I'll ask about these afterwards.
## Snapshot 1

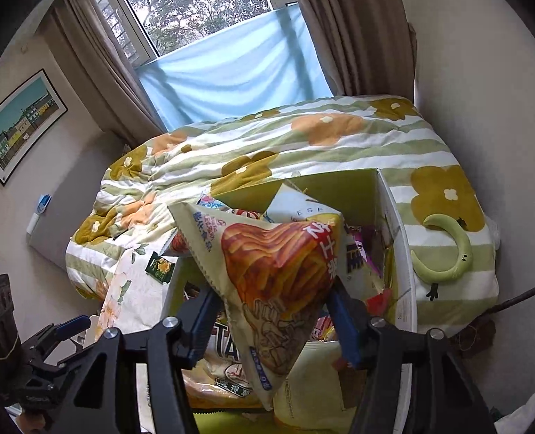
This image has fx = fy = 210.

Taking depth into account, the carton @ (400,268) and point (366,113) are 872 millimeters apart.
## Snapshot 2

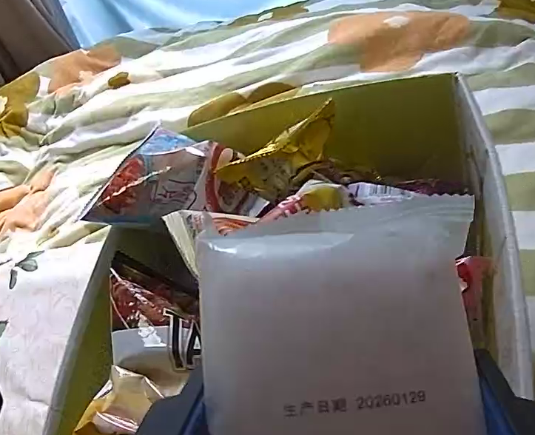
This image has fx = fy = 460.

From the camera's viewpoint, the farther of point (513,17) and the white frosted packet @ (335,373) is point (513,17).
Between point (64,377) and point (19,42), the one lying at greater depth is point (19,42).
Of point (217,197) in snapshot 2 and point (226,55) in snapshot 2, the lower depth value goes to point (217,197) in snapshot 2.
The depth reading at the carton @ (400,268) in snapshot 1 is 160 millimeters.
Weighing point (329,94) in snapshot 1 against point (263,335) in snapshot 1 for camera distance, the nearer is point (263,335) in snapshot 1.
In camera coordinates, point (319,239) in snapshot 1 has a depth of 97 millimeters.
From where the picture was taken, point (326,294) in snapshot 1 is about 100 millimeters away.
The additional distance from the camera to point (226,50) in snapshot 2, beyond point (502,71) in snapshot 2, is 366 millimeters.
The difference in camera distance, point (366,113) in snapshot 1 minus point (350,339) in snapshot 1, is 725 millimeters.
